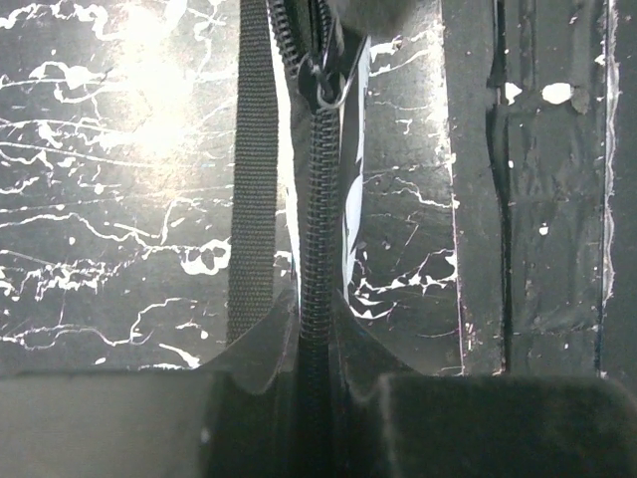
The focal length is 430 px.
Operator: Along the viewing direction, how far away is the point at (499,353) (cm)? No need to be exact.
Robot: Roughly 33cm.
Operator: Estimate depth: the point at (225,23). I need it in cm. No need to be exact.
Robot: Roughly 29cm.
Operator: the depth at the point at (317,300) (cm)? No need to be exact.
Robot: Roughly 10cm.
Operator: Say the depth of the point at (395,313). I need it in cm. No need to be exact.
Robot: Roughly 32cm.
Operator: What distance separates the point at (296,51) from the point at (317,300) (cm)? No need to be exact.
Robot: Roughly 5cm.
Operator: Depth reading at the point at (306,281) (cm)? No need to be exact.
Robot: Roughly 10cm.
